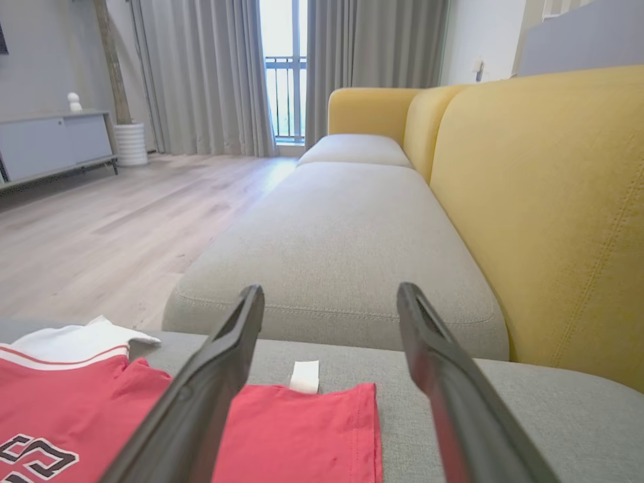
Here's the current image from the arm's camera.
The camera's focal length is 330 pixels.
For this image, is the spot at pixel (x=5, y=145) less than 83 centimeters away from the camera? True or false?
False.
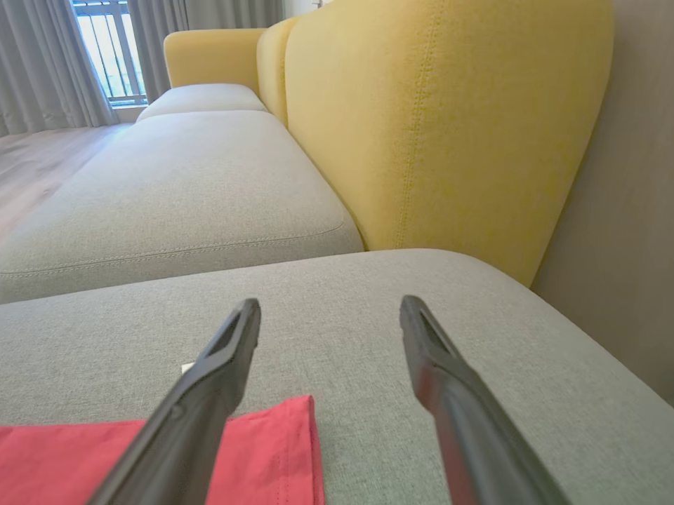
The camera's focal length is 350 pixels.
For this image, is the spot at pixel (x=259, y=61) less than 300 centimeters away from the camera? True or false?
True.
